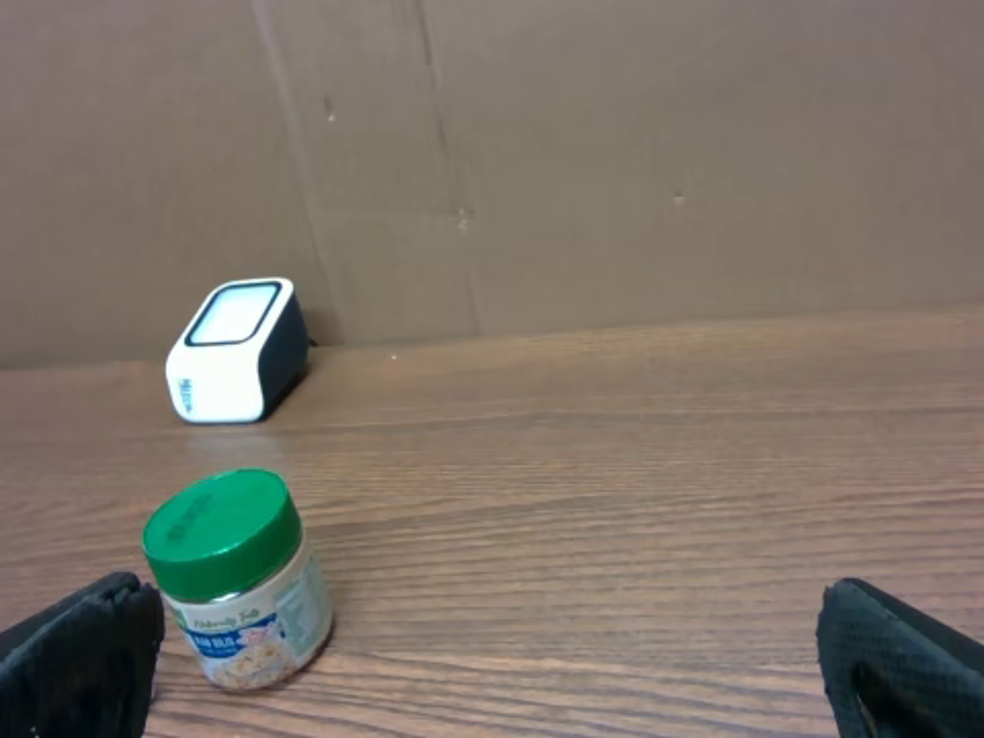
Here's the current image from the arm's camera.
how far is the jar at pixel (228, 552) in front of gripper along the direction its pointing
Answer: 14.9 centimetres
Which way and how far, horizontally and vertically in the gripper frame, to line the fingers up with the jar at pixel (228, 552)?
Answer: 11.6 centimetres left; 11.6 centimetres down
